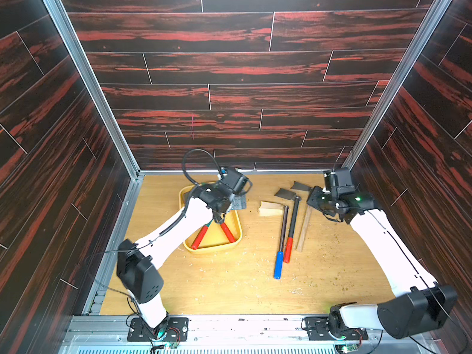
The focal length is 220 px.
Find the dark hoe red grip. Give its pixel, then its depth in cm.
(280, 192), 106.9 cm
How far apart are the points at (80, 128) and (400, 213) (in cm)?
126.0
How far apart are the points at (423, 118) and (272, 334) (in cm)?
89.7
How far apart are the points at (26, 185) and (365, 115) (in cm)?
127.5
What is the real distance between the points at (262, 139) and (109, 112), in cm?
70.4
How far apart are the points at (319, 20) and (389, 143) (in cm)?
55.6
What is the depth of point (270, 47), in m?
0.770
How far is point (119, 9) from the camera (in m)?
0.694
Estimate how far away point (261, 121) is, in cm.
101.0
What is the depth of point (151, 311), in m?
0.580
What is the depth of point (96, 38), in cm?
76.3
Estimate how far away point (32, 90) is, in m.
0.620
